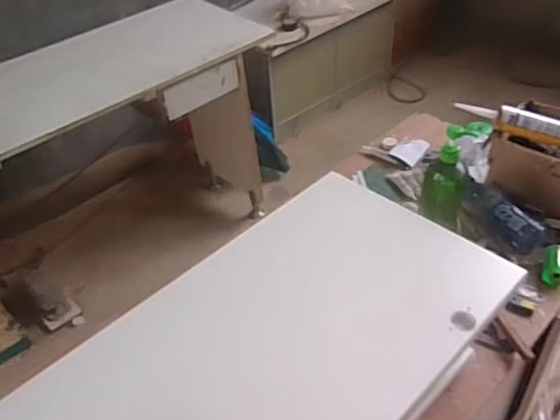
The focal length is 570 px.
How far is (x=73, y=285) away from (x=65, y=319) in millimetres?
176

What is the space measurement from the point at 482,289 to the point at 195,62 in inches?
54.78

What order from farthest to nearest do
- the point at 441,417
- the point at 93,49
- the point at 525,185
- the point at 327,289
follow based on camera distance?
1. the point at 93,49
2. the point at 525,185
3. the point at 327,289
4. the point at 441,417

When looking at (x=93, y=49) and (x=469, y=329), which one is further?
(x=93, y=49)

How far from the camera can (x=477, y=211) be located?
1.177m

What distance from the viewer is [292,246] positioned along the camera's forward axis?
96.7cm

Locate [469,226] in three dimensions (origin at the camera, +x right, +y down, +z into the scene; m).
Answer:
(0.397, 0.035, 1.175)

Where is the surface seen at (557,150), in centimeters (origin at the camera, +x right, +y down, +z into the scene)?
(57.6, -12.4, 115.9)

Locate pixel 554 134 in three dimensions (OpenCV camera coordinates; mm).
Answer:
(574, -159, 1172)

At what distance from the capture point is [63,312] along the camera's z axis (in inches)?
88.09

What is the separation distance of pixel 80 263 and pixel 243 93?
40.53 inches

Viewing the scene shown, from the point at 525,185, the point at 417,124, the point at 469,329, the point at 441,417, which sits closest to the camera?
the point at 469,329

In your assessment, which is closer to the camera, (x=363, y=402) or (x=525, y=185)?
(x=363, y=402)

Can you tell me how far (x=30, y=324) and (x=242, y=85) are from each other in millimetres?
1195

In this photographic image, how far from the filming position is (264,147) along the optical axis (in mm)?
2729

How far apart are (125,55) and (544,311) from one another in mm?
1512

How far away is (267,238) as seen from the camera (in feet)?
3.156

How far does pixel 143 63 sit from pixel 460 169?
1.251 meters

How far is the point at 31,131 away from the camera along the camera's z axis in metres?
1.683

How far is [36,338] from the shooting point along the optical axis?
7.248ft

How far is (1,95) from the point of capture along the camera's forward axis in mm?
1798

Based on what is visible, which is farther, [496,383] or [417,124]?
[417,124]

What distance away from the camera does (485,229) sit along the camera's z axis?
1.166 m
